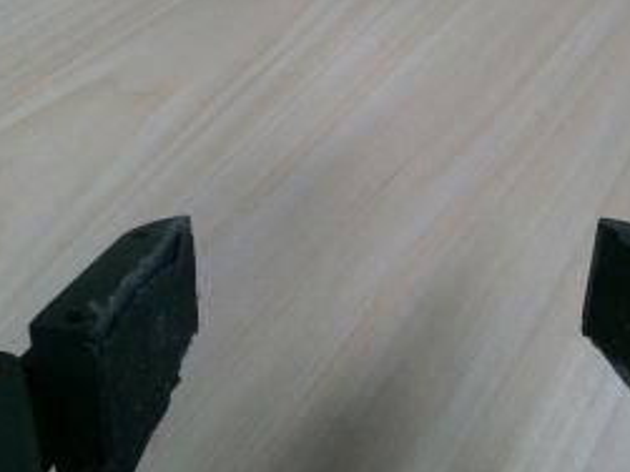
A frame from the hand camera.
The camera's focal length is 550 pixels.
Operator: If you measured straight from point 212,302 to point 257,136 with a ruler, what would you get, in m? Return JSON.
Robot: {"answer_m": 0.055}
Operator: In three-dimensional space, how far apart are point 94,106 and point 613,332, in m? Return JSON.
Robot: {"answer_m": 0.157}
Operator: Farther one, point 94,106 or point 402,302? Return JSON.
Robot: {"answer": "point 94,106"}
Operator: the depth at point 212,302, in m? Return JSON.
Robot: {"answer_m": 0.147}
